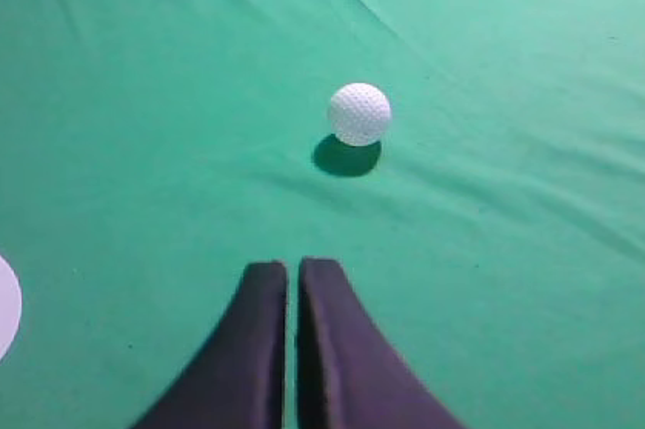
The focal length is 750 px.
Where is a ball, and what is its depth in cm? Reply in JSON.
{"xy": [359, 106], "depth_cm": 46.1}
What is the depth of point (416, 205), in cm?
44.5
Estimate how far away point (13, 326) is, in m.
0.390
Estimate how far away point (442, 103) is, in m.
0.515
